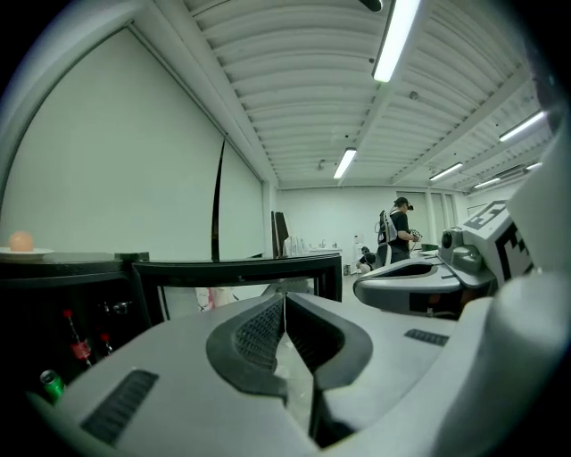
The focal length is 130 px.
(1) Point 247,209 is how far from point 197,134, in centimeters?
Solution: Roughly 155.0 centimeters in a straight line.
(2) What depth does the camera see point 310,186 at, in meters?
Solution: Looks like 4.093 meters.
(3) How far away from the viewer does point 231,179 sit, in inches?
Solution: That's 75.6 inches.
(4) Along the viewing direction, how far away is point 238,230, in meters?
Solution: Roughly 2.140 meters from the viewpoint.
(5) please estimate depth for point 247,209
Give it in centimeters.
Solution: Somewhere near 251.2 centimeters.
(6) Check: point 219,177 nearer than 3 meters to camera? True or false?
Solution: true
